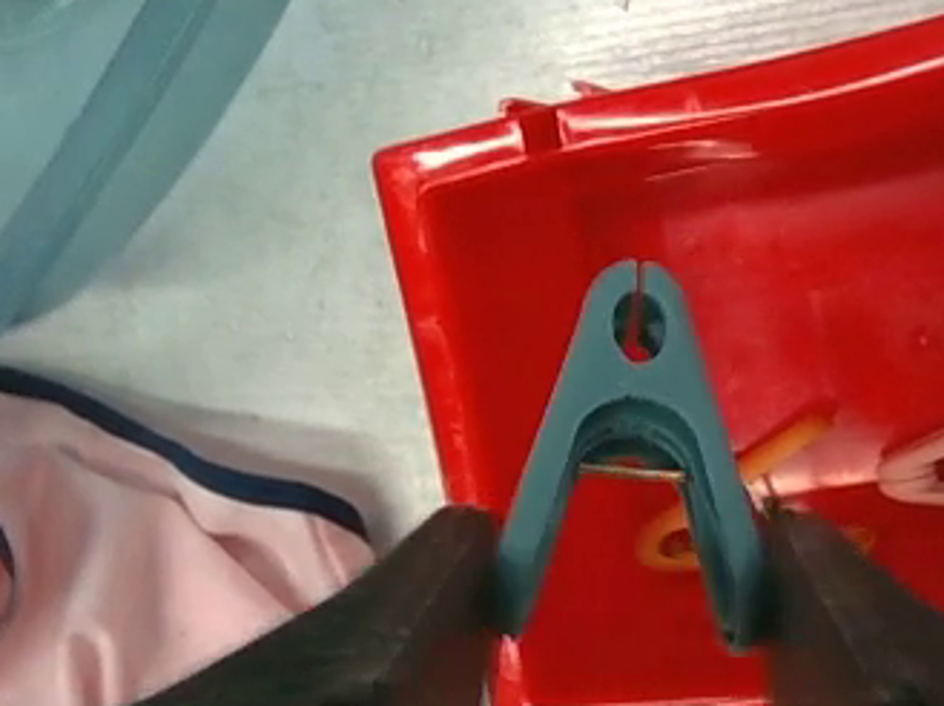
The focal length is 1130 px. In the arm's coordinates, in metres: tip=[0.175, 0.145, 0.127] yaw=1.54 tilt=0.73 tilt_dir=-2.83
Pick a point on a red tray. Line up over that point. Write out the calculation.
Red tray: at (933, 222)
Where the gripper would land: (770, 360)
Offset right in the picture ≈ 0.036 m
Offset up in the picture ≈ 0.034 m
Picture right, in the arm's axes = (cos(yaw), sin(yaw)) = (cos(1.54), sin(1.54)) = (0.031, 1.000)
Picture up, in the arm's axes = (-sin(yaw), cos(yaw)) = (-1.000, 0.031)
Move = offset right × picture right + offset up × picture up = 0.036 × (0.031, 1.000) + 0.034 × (-1.000, 0.031) = (-0.033, 0.037) m
New position = tip + move = (0.175, 0.145) + (-0.033, 0.037) = (0.142, 0.182) m
Length of the move = √((-0.033)² + 0.037²) = 0.050 m
Lined up before moving (within 0.02 m)? 0.050 ≥ 0.02, so no
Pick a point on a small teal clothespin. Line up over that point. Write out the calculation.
Small teal clothespin: at (632, 397)
Where the gripper would land: (770, 360)
Offset right in the picture ≈ 0.003 m
Offset up in the picture ≈ 0.017 m (as if seen from straight overhead; perspective puts the point's pixel below the landing spot)
Picture right, in the arm's axes = (cos(yaw), sin(yaw)) = (cos(1.54), sin(1.54)) = (0.031, 1.000)
Picture up, in the arm's axes = (-sin(yaw), cos(yaw)) = (-1.000, 0.031)
Move = offset right × picture right + offset up × picture up = 0.003 × (0.031, 1.000) + 0.017 × (-1.000, 0.031) = (-0.017, 0.004) m
New position = tip + move = (0.175, 0.145) + (-0.017, 0.004) = (0.158, 0.149) m
Length of the move = √((-0.017)² + 0.004²) = 0.017 m
Lined up before moving (within 0.02 m)? 0.017 < 0.02, so yes
